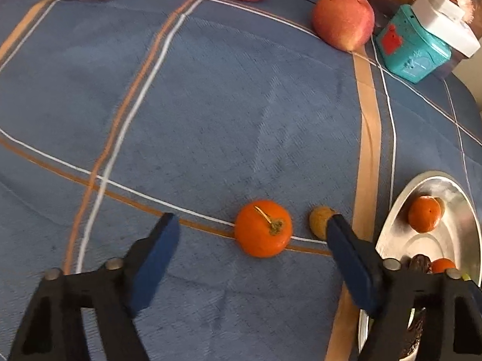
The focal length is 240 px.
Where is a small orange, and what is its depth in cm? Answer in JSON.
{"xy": [263, 225], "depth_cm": 13.0}
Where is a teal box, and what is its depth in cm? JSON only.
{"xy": [412, 52], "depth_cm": 22.7}
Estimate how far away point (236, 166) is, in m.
0.167
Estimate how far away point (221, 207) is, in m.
0.154
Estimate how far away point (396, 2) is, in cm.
24.4
